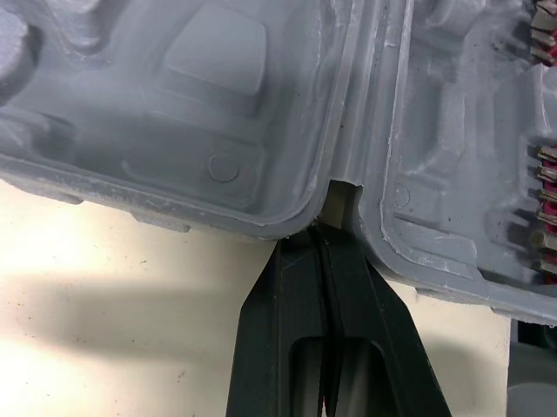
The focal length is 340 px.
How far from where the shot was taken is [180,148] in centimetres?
9.5

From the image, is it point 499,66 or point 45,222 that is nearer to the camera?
point 45,222

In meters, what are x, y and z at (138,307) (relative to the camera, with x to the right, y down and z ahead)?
(-0.037, 0.027, 0.091)

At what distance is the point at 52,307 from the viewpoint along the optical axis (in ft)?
0.287

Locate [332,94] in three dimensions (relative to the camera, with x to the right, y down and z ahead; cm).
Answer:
(1.4, -2.9, 8.7)

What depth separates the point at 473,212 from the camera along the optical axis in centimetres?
10.9

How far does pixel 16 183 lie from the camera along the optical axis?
0.268ft

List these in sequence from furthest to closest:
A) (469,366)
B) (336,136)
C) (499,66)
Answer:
1. (499,66)
2. (469,366)
3. (336,136)

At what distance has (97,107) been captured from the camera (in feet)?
0.303

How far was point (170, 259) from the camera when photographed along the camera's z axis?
95 mm

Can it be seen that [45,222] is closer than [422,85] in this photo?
Yes

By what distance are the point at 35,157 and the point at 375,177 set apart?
76 mm

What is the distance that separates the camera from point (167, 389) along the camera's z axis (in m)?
0.086

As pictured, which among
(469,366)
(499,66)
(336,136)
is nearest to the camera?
(336,136)

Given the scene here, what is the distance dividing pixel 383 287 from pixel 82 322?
0.076 m

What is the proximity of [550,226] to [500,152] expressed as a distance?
28 millimetres

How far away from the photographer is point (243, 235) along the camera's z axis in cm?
7.5

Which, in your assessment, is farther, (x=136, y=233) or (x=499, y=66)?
(x=499, y=66)

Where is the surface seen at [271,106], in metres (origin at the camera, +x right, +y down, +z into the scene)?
(-0.002, -0.031, 0.103)

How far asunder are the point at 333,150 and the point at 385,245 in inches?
0.99

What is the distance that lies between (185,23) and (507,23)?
126 mm

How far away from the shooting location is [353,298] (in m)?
0.063

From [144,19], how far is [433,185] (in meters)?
0.101
